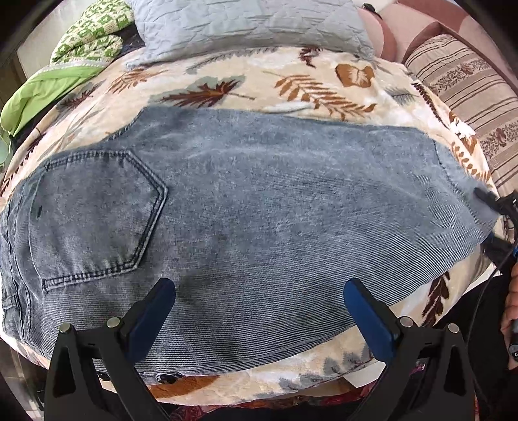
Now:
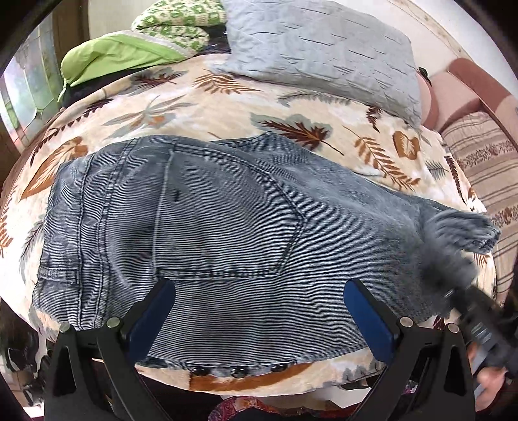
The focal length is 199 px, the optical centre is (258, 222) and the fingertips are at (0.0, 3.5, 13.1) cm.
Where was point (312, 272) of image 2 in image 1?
[184, 257]
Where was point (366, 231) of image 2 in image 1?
[264, 180]
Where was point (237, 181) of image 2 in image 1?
[89, 176]
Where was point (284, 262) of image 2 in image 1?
[142, 250]
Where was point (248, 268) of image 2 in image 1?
[100, 266]
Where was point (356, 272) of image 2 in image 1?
[256, 245]
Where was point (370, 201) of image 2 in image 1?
[280, 140]
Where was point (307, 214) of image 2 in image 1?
[170, 183]
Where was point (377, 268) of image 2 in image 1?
[297, 232]
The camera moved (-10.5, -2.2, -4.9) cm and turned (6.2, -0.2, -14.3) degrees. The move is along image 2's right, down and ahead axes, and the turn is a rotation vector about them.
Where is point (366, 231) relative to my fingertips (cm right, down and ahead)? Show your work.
Match in image 1: (264, 180)
Lens distortion: too large to triangulate
Depth ≈ 19.5 cm
Right of the camera ≈ 11.8 cm
Down from the camera ≈ 0.9 cm
Offset = (right, down, depth) - fingertips = (11.8, 0.9, 19.5) - (0.0, 3.5, 13.1) = (11.8, -2.6, 6.4) cm
Between the fingers? no
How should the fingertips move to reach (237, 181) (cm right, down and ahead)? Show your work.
Match in image 1: (89, 176)
Lens distortion: too large to triangulate
Depth ≈ 16.8 cm
Right of the camera = (x - centre x) · depth / focal length = (237 - 258) · 16.8 / 199 = -1.8 cm
Down from the camera = (y - centre y) · depth / focal length = (181 - 222) · 16.8 / 199 = -3.5 cm
Offset = (right, down, depth) - fingertips = (-1.8, -3.5, 16.8) - (0.0, 3.5, 13.1) = (-1.8, -7.0, 3.7) cm
Between the fingers? no
